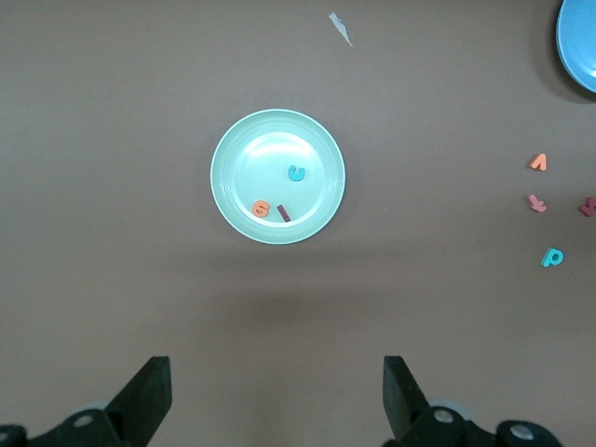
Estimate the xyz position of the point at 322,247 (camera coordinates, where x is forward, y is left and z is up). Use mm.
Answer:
(569, -34, -31)

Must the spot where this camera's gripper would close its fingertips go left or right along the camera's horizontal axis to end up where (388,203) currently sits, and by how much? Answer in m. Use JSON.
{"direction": "right", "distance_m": 0.147}

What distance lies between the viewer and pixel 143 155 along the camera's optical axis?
54.7 centimetres

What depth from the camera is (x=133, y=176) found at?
552 mm

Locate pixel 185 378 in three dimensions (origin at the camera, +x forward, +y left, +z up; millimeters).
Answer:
(600, 192, -252)

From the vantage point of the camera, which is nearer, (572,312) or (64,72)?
(64,72)

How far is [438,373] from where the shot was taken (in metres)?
0.601

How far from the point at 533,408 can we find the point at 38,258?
0.856 meters

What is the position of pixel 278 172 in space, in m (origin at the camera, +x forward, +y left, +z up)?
(0.546, 0.033, 0.083)

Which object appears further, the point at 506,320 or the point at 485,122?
the point at 506,320

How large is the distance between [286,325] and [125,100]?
42.7 centimetres

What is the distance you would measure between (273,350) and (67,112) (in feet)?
1.599

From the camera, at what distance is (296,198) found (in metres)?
0.552

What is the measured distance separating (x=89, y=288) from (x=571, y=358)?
802 millimetres

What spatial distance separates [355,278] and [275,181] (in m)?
0.200

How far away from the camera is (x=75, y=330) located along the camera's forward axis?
1.925 feet

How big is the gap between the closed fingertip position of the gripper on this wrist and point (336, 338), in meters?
0.448

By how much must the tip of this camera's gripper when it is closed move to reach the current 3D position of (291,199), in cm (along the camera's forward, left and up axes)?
(38.8, 0.5, 10.5)

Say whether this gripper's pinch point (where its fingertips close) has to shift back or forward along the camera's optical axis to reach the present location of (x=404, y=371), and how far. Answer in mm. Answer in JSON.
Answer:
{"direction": "back", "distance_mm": 31}

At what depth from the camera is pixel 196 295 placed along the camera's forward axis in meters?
0.579

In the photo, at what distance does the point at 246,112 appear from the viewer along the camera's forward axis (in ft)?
1.768

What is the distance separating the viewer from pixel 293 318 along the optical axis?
0.585 m

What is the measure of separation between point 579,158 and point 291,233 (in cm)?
45.8

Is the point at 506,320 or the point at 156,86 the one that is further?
the point at 506,320

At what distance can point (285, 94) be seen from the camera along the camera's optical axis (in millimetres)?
535
